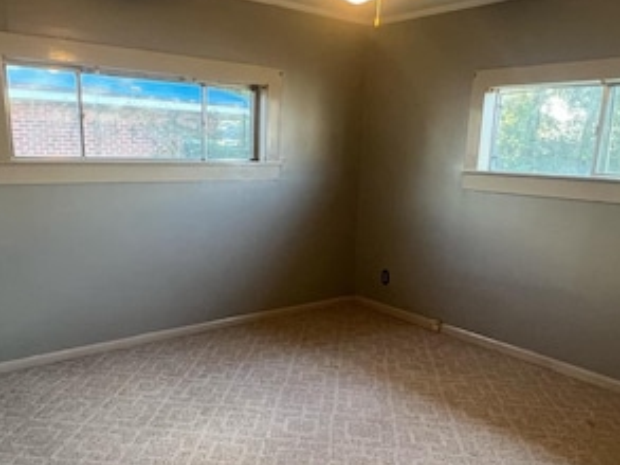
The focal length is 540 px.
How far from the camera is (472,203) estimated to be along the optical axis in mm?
4172

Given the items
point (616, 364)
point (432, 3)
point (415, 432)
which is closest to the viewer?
point (415, 432)

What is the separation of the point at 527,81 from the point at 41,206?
324cm

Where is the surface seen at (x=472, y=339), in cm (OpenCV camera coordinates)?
(125, 85, 420)

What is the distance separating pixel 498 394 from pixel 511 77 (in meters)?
2.12

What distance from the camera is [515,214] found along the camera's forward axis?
3928 millimetres

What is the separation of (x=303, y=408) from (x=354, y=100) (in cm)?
284

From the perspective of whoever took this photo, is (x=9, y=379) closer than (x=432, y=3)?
Yes

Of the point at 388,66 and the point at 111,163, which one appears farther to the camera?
the point at 388,66

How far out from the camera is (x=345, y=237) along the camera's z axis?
5.02 meters

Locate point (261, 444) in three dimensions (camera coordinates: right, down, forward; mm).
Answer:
(-247, 1074, 2612)

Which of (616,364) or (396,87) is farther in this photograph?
(396,87)

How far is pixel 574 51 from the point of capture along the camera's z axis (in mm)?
3587

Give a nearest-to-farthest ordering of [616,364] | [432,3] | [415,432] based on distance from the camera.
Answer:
1. [415,432]
2. [616,364]
3. [432,3]

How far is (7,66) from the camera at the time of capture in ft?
10.4

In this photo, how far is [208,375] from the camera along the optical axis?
341 cm

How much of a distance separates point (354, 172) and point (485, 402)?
2425 mm

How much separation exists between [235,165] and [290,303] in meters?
1.33

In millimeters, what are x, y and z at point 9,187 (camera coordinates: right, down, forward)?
(-1790, -253, 3202)

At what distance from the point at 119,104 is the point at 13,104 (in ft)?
2.11

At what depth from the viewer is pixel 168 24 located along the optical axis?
146 inches

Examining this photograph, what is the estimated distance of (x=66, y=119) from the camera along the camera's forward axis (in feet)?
11.2

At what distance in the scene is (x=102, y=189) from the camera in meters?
3.57
